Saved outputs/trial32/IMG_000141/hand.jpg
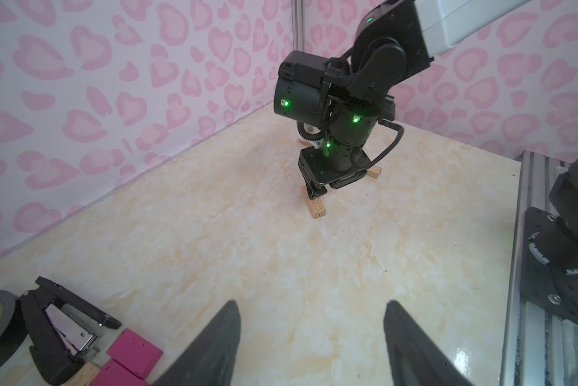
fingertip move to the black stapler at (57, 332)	32.7 cm to the left / 20.1 cm down / 11.4 cm forward
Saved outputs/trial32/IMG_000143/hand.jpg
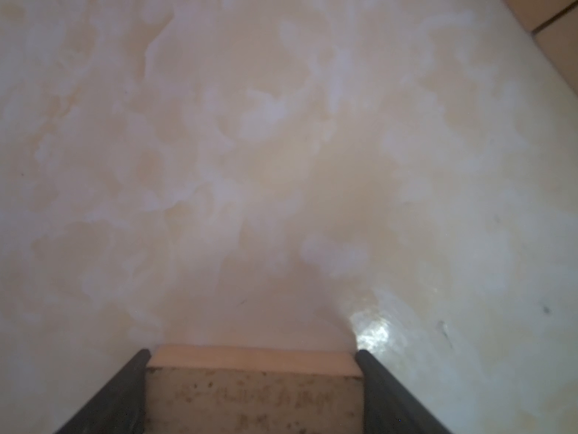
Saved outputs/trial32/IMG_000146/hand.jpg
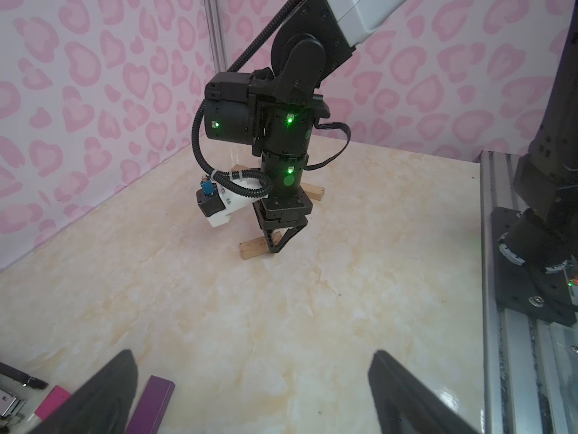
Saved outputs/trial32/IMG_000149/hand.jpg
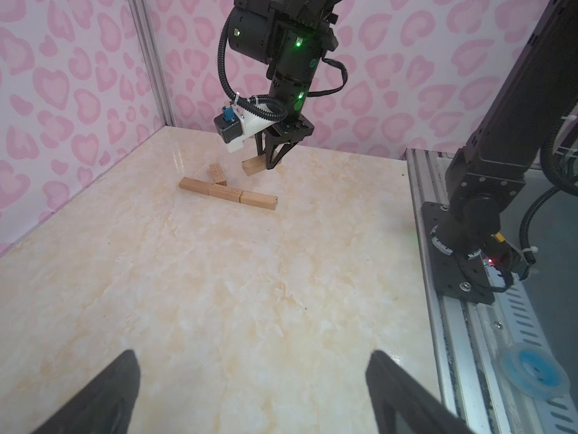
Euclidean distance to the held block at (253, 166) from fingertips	40.2 cm
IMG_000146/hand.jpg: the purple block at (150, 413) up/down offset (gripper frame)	20.5 cm down
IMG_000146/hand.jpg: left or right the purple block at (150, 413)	Left
